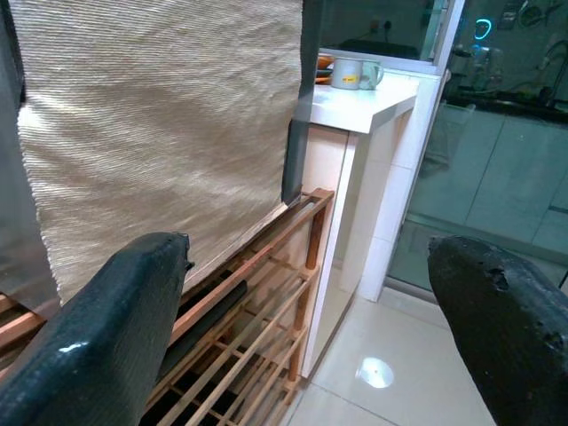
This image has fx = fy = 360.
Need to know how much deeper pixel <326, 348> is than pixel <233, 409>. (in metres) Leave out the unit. 0.425
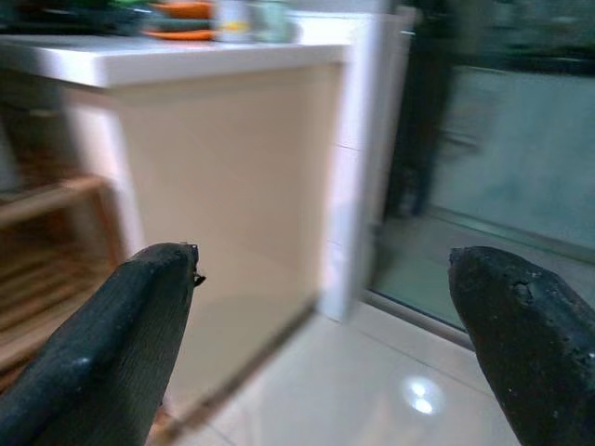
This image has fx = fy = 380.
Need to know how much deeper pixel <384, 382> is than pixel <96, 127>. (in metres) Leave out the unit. 0.462
